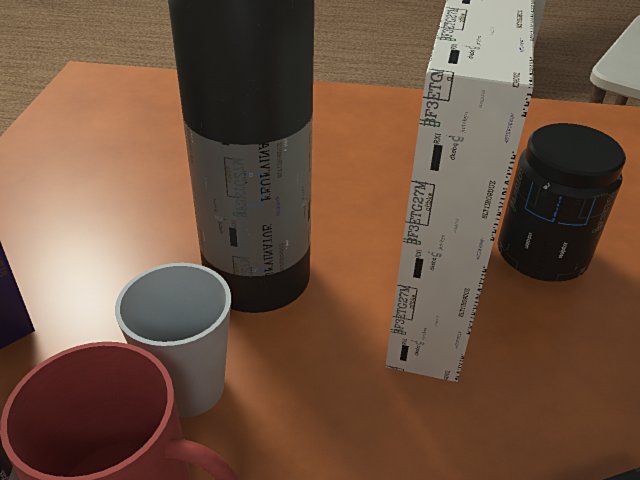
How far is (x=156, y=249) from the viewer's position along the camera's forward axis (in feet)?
1.879

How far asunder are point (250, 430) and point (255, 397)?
0.086 ft

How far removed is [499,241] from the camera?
572mm

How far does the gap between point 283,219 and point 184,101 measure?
0.347 ft

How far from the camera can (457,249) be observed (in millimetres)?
395

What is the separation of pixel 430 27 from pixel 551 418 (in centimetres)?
241.7

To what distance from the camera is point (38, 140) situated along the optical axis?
697mm

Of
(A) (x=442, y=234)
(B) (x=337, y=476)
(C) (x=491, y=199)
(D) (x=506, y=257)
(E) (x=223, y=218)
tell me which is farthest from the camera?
(D) (x=506, y=257)

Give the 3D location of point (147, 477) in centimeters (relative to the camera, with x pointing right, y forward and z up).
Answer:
(-8.6, 32.9, -11.8)

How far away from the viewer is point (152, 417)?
0.404 m

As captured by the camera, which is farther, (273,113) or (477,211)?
(273,113)

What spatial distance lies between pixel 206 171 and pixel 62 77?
45.8cm

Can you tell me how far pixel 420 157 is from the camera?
36.1cm

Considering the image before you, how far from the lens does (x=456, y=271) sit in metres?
0.407

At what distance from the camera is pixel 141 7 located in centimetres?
273.4

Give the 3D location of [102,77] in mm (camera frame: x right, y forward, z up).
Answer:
(-264, 805, 197)

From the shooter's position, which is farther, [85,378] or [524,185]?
[524,185]

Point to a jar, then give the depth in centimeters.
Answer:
(560,201), 49.5 centimeters
